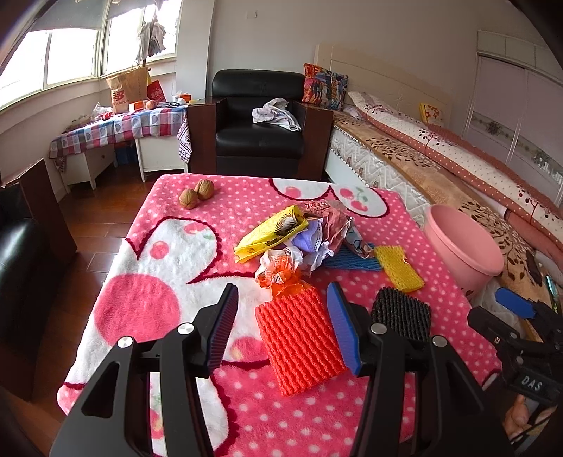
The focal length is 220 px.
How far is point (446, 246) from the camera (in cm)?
30.4
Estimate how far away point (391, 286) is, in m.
0.262
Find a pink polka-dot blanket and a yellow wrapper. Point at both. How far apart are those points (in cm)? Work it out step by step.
Pink polka-dot blanket: pixel (175, 264), depth ~ 25.0 cm
Yellow wrapper: pixel (286, 223), depth ~ 23.3 cm
Difference in the image plane ~ 15.0 cm
Depth difference = 25.0 - 23.3 = 1.7 cm
Distance = sqrt(difference in the image plane**2 + depth difference**2) = sqrt(15.0**2 + 1.7**2) = 15.1 cm
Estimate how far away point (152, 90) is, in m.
1.365
